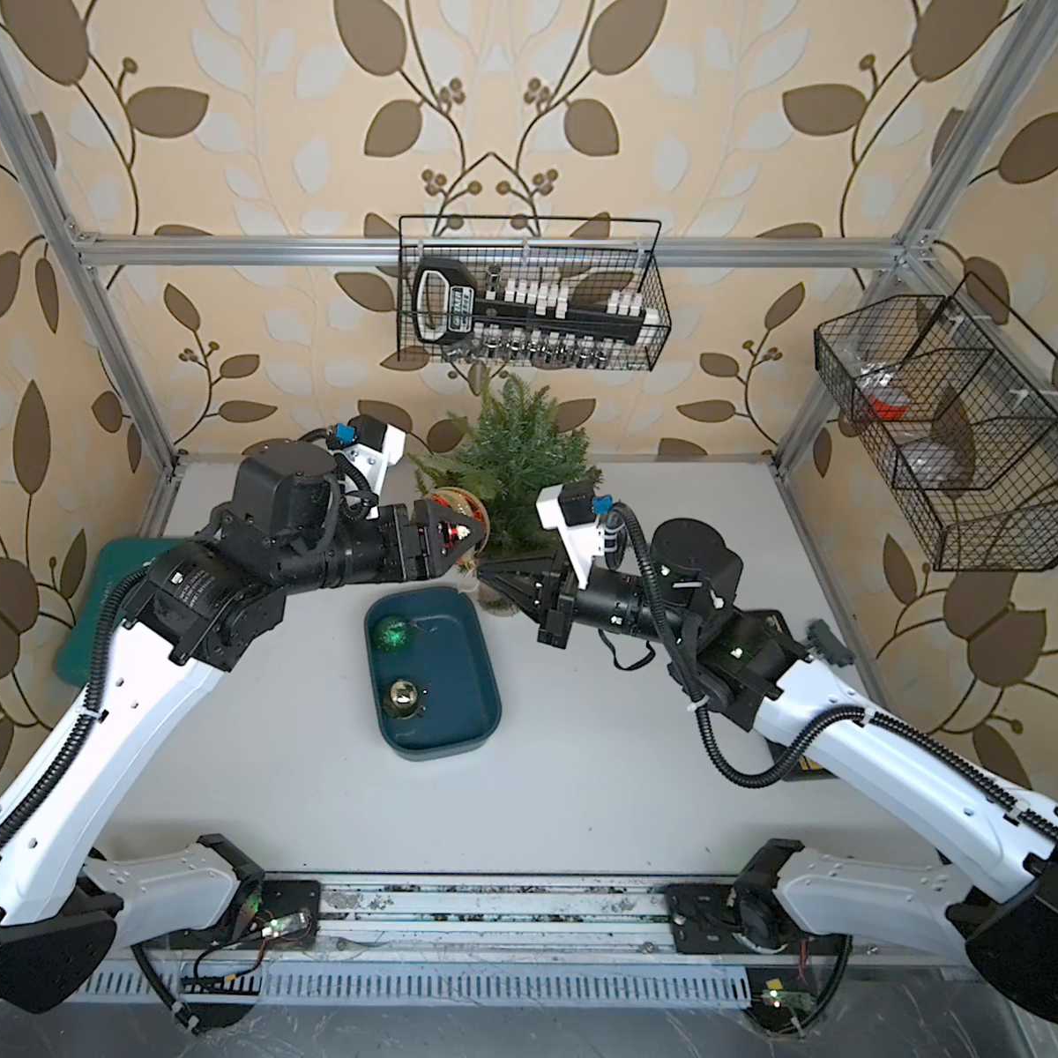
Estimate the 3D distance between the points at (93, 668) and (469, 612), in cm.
60.4
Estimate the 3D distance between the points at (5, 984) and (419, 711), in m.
0.567
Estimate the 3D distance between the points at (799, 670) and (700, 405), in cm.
75.5
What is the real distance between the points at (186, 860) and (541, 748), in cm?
46.3
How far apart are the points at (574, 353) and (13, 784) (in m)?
0.783
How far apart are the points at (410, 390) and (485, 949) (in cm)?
83.9
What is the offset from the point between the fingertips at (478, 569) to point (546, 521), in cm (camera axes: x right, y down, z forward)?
5.6, -4.7, -7.2
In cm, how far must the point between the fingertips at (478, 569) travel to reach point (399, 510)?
15.1
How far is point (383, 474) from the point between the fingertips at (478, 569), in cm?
15.4
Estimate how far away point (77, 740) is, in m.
0.393
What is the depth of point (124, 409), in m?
1.142
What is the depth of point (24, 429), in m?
0.851
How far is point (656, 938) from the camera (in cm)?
74.3
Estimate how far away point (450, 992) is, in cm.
71.3
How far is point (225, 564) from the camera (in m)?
0.456
